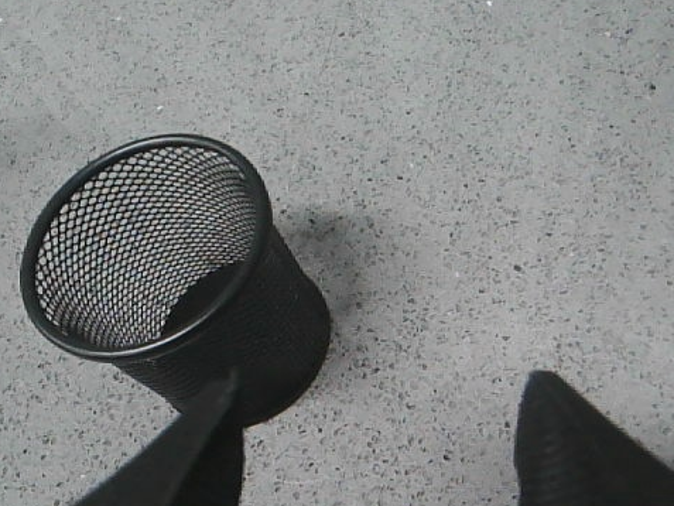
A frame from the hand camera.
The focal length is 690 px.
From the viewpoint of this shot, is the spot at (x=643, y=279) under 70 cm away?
Yep.

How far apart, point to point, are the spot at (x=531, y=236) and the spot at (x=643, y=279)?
The vector from the spot at (x=531, y=236) to the spot at (x=643, y=279) has a length of 5.1 cm.

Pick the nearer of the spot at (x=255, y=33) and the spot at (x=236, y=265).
Of the spot at (x=255, y=33) and the spot at (x=236, y=265), the one in front from the camera's view is the spot at (x=236, y=265).

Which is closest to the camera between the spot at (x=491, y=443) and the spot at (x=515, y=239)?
From the camera's viewpoint, the closer of the spot at (x=491, y=443) and the spot at (x=515, y=239) is the spot at (x=491, y=443).

